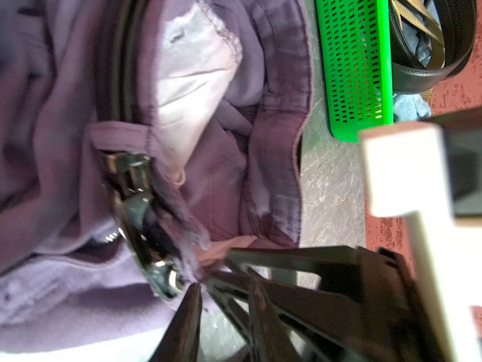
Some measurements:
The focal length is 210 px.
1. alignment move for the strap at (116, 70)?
Left by 0.050 m / up by 0.085 m.
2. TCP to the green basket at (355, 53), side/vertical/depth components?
Right by 0.184 m / up by 0.097 m / forward by 0.273 m.
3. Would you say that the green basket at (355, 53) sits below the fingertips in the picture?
No.
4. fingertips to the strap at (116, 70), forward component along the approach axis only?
0.043 m.
